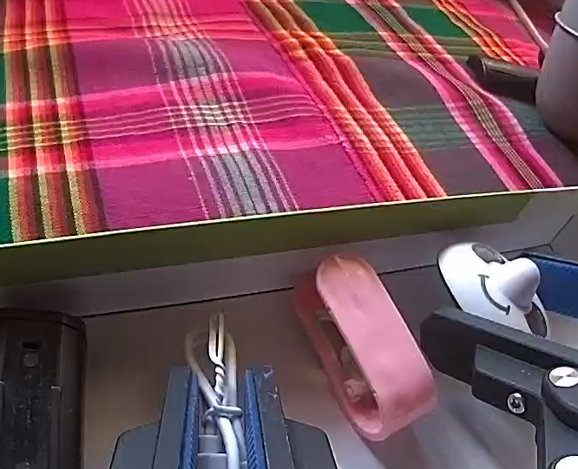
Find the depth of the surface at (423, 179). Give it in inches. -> 8.3
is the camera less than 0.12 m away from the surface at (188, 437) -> yes
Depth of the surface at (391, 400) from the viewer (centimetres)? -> 12.4
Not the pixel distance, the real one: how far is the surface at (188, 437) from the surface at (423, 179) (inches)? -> 6.0
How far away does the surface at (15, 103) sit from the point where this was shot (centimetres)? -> 18.6
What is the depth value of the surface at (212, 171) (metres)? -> 0.185
